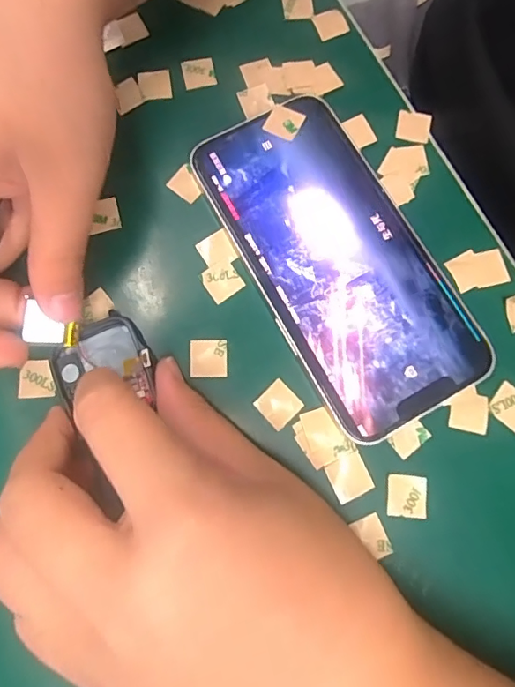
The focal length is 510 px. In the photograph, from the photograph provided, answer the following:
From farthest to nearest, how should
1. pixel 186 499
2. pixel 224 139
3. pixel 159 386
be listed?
pixel 224 139 > pixel 159 386 > pixel 186 499

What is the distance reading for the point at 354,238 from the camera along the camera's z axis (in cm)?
21.9

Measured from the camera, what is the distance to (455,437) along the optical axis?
22.3 cm

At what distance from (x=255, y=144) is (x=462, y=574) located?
19.1 cm

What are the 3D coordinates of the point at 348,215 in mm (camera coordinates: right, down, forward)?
(40, -57, 220)

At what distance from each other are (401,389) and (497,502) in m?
0.058

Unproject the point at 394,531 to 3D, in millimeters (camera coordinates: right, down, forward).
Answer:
(52, 70, 218)

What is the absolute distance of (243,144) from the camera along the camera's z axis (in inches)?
8.62

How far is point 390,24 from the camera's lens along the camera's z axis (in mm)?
421

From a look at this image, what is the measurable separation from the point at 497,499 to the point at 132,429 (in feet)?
0.503

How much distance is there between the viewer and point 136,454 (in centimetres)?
14.4

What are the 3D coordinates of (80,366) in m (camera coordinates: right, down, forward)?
(-0.071, 0.008, 0.204)

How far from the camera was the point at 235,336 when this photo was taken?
0.221 meters

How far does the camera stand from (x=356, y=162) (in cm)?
22.5

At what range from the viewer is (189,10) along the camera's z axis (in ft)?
0.760

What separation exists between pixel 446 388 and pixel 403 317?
3.2 centimetres

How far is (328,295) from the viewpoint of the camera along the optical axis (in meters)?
0.215

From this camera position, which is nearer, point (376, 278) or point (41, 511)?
point (41, 511)

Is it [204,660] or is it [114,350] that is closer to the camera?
[204,660]

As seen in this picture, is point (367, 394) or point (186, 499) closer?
point (186, 499)

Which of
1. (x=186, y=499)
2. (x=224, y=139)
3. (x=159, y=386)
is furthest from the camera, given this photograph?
(x=224, y=139)

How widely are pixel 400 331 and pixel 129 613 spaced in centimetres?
13.9

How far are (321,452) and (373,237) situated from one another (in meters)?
0.091
